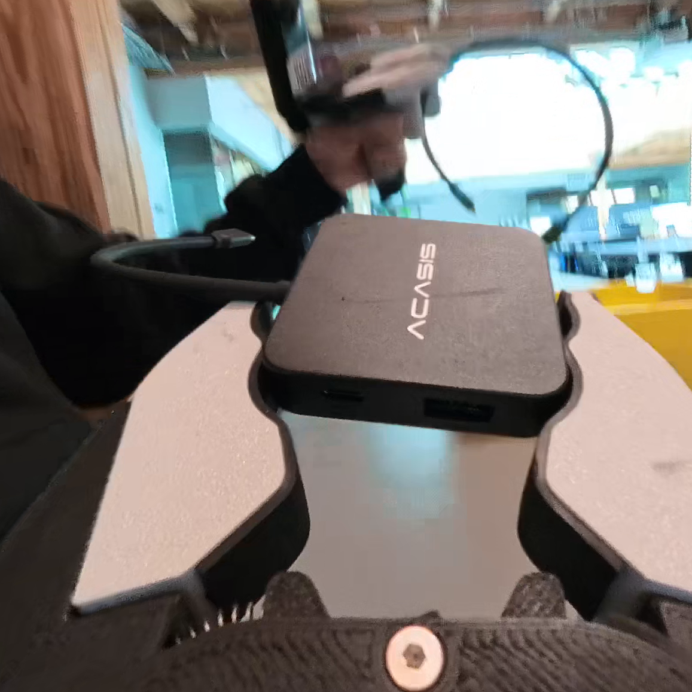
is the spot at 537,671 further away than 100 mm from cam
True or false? False
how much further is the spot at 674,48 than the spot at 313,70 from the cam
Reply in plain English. It's 3765 mm farther away.
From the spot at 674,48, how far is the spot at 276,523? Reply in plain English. Around 6104 mm, point to point.
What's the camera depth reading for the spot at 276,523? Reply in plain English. I'd estimate 74 mm.
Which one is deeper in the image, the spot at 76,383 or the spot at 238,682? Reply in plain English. I'd go with the spot at 76,383.
